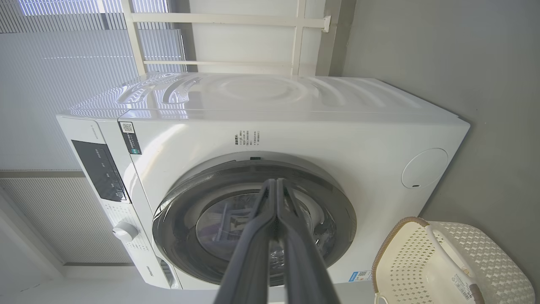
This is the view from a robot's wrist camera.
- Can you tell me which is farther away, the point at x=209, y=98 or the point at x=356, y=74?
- the point at x=356, y=74
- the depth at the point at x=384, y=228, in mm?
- 512 mm
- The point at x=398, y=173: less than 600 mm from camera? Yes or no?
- yes
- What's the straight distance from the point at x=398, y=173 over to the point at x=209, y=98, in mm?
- 418 mm
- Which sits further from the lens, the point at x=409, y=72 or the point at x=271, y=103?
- the point at x=409, y=72
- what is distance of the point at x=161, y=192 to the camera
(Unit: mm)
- 426 mm
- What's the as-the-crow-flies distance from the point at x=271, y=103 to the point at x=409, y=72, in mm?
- 407 mm
